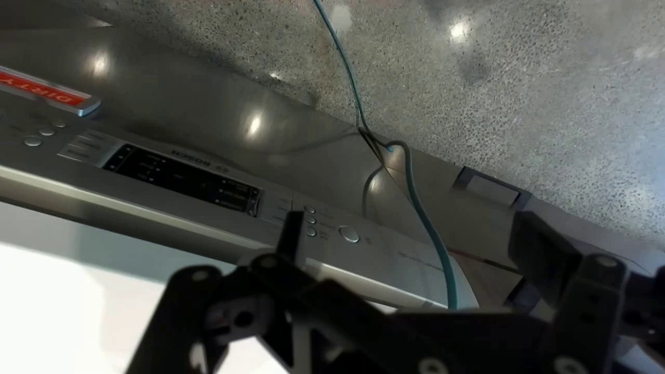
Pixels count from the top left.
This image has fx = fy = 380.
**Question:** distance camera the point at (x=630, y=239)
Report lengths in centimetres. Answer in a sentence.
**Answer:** The estimated depth of the point at (x=630, y=239) from the camera is 129.4 centimetres.

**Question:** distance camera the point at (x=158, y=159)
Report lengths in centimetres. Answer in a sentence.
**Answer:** The estimated depth of the point at (x=158, y=159) from the camera is 32.2 centimetres.

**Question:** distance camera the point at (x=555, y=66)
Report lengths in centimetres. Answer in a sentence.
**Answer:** The estimated depth of the point at (x=555, y=66) from the camera is 108.2 centimetres.

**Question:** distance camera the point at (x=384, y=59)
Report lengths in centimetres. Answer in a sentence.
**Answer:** The estimated depth of the point at (x=384, y=59) from the camera is 101.2 centimetres.

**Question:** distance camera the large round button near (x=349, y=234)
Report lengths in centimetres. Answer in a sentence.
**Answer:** The estimated depth of the large round button near (x=349, y=234) from the camera is 35.7 centimetres.

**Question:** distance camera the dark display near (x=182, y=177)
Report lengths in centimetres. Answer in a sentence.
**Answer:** The estimated depth of the dark display near (x=182, y=177) from the camera is 31.6 centimetres.

